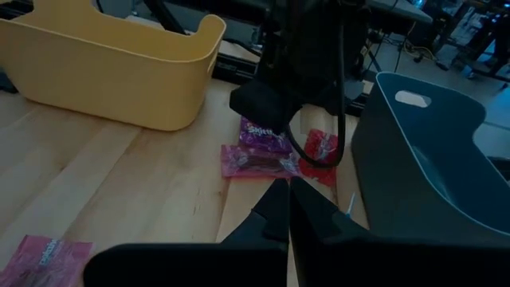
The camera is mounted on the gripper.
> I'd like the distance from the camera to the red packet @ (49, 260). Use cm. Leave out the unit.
21.6
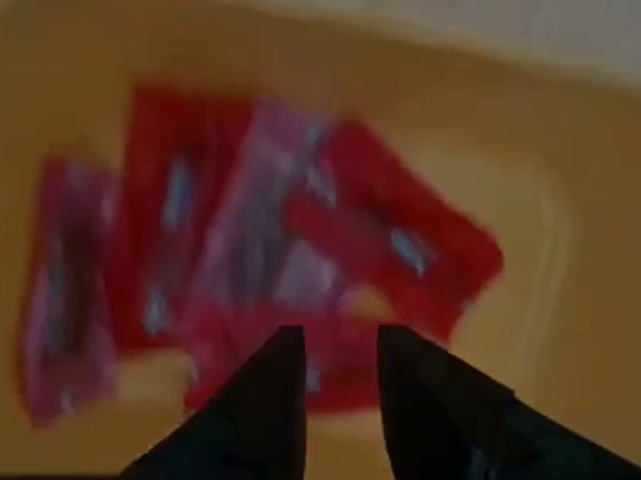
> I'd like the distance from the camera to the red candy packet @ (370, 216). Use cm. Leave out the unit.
26.7
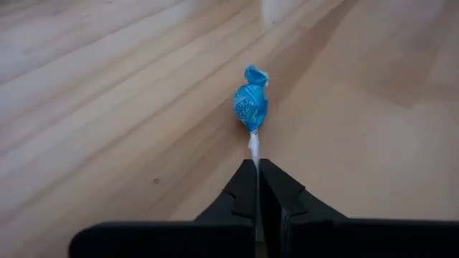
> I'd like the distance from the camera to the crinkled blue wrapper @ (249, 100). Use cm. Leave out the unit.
11.4
